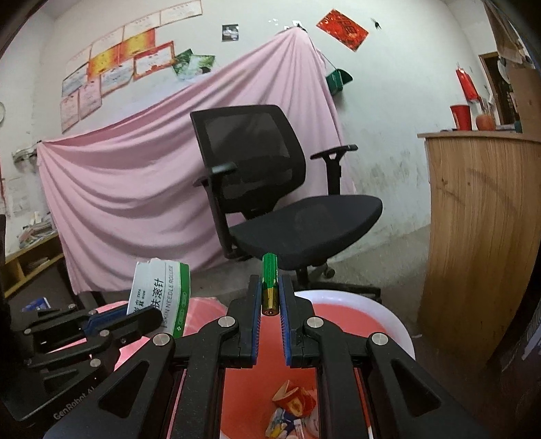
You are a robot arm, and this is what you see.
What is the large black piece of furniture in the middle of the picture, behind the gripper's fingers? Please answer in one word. Chair
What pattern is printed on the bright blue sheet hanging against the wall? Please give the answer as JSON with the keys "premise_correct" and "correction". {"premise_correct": false, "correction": "The sheet hanging against the wall is plain pink, not bright blue."}
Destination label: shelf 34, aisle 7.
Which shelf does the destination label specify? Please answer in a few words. Shelf 34
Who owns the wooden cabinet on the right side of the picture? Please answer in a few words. The photo cannot show that.
i need the depth for the small green-capped vial @ (269, 282)
Reply in plain English. It's 11.9 centimetres away.
